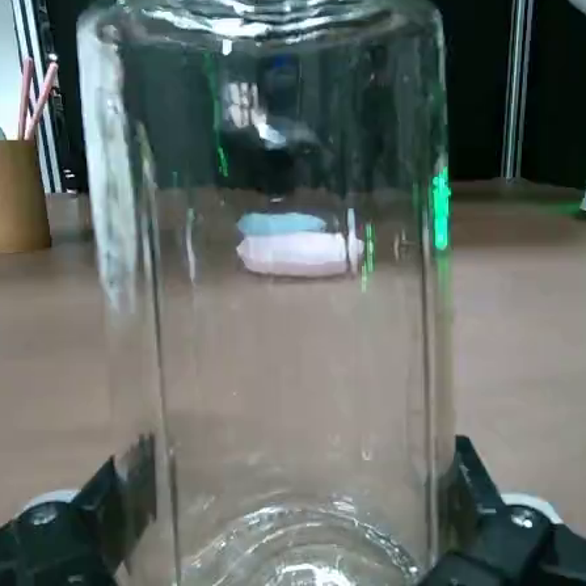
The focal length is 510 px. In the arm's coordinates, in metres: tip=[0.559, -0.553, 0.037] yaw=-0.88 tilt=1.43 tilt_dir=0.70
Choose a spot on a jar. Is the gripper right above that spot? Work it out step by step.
Jar: pixel (265, 117)
Going straight down, the gripper lands at: (309, 548)
Gap right in the picture ≈ 0.001 m
Gap up in the picture ≈ -0.043 m (measured in the arm's xy plane; from this camera angle, the point appears above the landing spot)
Picture right, in the arm's axes = (cos(yaw), sin(yaw)) = (cos(-0.88), sin(-0.88)) = (0.637, -0.771)
Picture up, in the arm's axes = (-sin(yaw), cos(yaw)) = (0.771, 0.637)
Move = gap right × picture right + gap up × picture up = 0.001 × (0.637, -0.771) + (-0.043) × (0.771, 0.637) = (-0.033, -0.028) m
Goal = tip + move = (0.559, -0.553) + (-0.033, -0.028) = (0.526, -0.581) m
Length of the move = √((-0.033)² + (-0.028)²) = 0.043 m
Lined up (within 0.02 m)? 0.043 ≥ 0.02, so no
